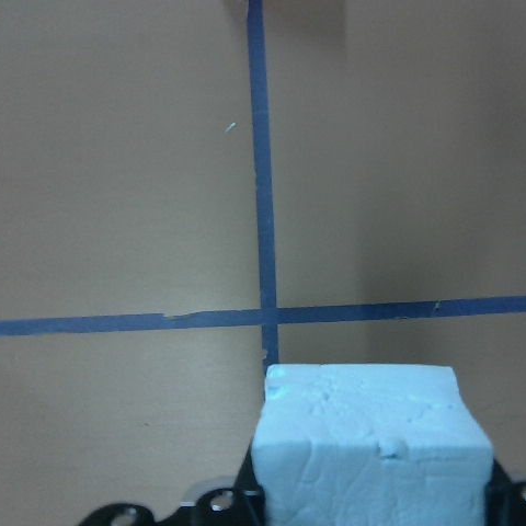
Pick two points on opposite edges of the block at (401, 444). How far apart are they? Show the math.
Physical size ~ 6.0 cm
Edge pixels: (252, 444), (491, 444)
Apparent size = 491 - 252 = 239 px
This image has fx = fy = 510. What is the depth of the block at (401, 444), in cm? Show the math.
Depth = focal length * physical size / apparent size = 510 * 6.0 / 239 = 12.8 cm
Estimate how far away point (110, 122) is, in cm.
30.0
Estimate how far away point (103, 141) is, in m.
0.301
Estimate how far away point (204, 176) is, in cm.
30.1
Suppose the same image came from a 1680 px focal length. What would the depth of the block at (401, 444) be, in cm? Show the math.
Depth = focal length * physical size / apparent size = 1680 * 6.0 / 239 = 42.2 cm
